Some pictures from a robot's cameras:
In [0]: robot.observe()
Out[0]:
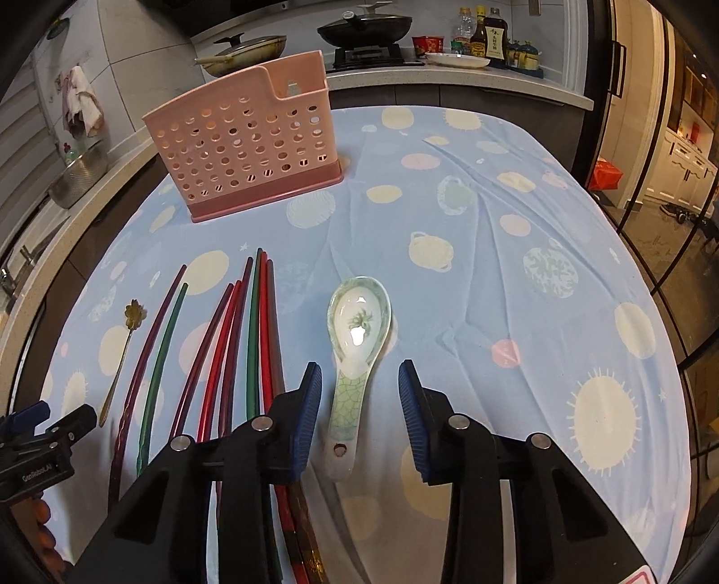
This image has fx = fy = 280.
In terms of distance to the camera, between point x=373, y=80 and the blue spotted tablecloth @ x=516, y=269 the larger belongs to point x=373, y=80.
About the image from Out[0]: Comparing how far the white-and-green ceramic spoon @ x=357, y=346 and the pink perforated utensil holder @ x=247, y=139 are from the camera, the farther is the pink perforated utensil holder.
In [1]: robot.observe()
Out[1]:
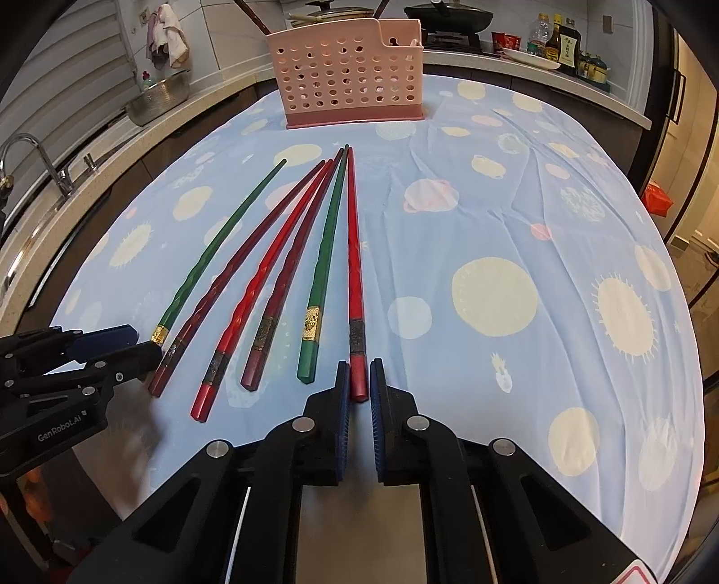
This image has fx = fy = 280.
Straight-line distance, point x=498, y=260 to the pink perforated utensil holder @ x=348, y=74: 28 cm.
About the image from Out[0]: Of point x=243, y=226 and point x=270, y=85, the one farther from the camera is point x=243, y=226.
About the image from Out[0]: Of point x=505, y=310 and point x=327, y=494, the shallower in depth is point x=327, y=494.
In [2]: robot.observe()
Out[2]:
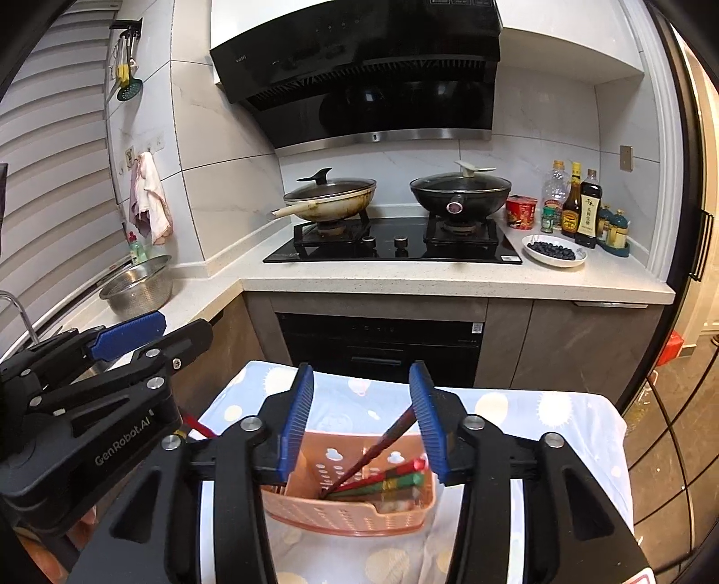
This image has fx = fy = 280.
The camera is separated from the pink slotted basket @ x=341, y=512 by 18 cm.
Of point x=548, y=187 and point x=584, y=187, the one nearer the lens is point x=584, y=187.
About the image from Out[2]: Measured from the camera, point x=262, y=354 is 91 cm away.
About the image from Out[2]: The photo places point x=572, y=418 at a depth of 31 cm.
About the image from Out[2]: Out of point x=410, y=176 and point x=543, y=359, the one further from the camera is point x=410, y=176.
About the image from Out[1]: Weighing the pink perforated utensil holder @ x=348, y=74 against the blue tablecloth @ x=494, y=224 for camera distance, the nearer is the blue tablecloth.
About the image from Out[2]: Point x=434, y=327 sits 70 cm from the camera.
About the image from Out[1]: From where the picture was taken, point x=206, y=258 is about 18 cm away.
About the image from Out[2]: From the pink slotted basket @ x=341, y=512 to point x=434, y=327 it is 57 cm.
